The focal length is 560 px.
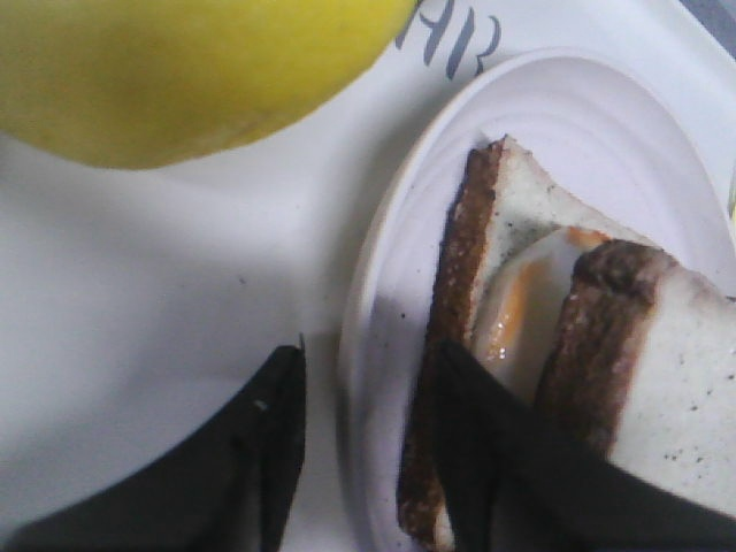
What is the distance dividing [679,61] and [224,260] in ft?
0.826

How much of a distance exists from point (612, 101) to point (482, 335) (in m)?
0.108

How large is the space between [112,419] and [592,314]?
10.3cm

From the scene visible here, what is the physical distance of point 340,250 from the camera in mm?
148

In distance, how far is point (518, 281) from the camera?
0.476ft

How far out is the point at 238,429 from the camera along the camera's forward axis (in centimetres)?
8.2

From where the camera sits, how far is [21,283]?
0.342 ft

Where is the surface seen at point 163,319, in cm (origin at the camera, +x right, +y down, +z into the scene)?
(-4.3, 1.4, 11.9)

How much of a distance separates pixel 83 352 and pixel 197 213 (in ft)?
0.119

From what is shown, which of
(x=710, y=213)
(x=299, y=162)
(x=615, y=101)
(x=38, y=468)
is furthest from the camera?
(x=710, y=213)

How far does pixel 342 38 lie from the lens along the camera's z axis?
8.6 centimetres

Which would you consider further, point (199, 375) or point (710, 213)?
point (710, 213)

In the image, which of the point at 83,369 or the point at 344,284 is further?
the point at 344,284

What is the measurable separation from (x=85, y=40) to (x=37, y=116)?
0.64 inches

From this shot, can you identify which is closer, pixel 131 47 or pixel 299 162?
pixel 131 47

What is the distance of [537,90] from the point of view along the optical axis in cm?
18.3

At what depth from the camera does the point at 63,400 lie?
0.352 feet

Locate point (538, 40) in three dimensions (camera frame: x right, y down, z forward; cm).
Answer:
(6.2, -7.7, 20.7)

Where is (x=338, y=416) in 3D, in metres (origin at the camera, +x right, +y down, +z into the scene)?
(-0.007, 0.040, 0.134)

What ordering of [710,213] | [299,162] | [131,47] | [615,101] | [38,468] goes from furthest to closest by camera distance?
[710,213] > [615,101] > [299,162] > [38,468] > [131,47]

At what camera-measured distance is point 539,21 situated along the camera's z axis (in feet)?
0.684

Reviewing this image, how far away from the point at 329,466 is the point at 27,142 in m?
0.099

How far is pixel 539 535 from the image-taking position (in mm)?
67
